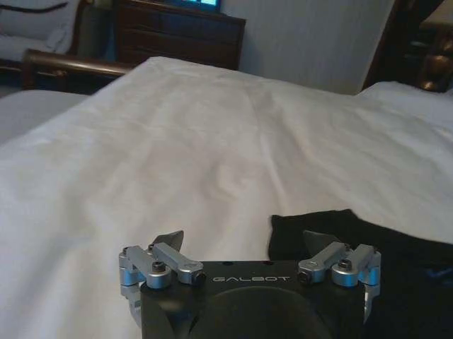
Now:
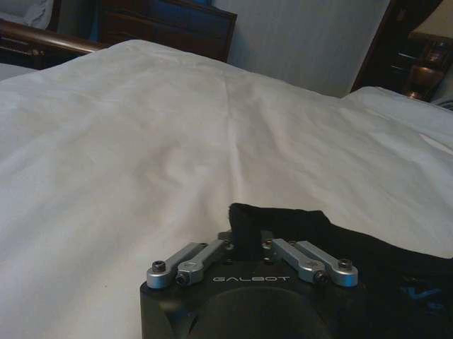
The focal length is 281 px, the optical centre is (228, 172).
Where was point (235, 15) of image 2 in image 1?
[244, 21]
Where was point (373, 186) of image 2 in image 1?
[393, 186]
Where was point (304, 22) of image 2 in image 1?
[312, 20]
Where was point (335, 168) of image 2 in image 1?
[357, 171]
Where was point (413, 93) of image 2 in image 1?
[428, 83]
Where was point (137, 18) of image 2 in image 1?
[150, 31]
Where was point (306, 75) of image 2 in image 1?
[318, 72]
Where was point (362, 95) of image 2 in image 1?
[377, 91]
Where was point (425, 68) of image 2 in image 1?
[439, 58]
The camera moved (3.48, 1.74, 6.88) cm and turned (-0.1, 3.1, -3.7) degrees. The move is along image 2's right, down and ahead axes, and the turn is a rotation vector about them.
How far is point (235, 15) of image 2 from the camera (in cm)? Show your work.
Same point in image 1: (244, 21)
Lens distortion: small
Corrected for the turn = (244, 21) rotated by (0.1, -3.1, 3.7) degrees = (239, 22)
Shift in y = 22 - 15 = 7 px, too small to triangulate
Depth by eye ~ 242.5 cm
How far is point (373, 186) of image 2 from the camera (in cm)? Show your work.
Same point in image 1: (393, 186)
Lens distortion: small
Corrected for the turn = (393, 186) rotated by (0.1, -3.1, 3.7) degrees = (372, 195)
Shift in y = 195 - 186 = 9 px, too small to triangulate
Depth by eye ~ 39.2 cm
